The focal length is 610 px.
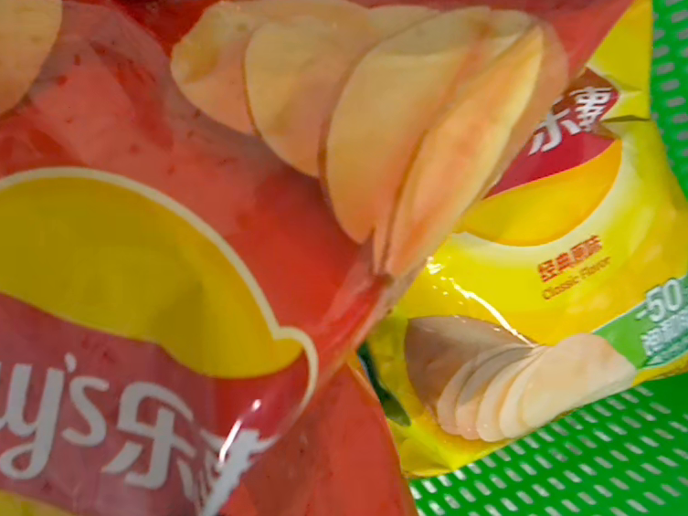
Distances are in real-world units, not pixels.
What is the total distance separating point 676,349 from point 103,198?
0.807 feet

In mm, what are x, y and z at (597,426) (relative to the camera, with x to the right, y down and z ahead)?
(103, 66, 307)

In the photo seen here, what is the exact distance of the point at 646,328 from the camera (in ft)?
0.859

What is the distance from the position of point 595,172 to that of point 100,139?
19.5cm

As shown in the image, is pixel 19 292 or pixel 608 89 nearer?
pixel 19 292

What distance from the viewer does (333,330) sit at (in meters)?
0.089

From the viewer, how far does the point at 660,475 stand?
28.4 centimetres

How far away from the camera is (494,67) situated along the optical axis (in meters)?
0.097

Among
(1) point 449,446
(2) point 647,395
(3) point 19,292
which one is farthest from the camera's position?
(2) point 647,395

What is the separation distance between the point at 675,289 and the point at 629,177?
0.047 m

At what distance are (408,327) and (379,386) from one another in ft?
0.098

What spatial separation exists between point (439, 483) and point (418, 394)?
45 mm

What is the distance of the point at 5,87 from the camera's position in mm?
86

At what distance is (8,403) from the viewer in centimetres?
8.4

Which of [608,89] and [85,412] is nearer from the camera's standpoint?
[85,412]

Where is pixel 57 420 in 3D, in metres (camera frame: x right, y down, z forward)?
(-0.042, 0.022, 0.085)

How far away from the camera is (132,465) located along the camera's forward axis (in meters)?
0.085

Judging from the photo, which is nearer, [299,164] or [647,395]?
[299,164]

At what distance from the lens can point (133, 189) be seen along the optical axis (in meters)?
0.087

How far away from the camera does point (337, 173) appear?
0.093 m

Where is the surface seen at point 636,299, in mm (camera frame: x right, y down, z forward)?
(100, 12, 256)

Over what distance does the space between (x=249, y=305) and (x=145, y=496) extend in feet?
0.094

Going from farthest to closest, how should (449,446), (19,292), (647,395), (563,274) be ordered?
1. (647,395)
2. (449,446)
3. (563,274)
4. (19,292)
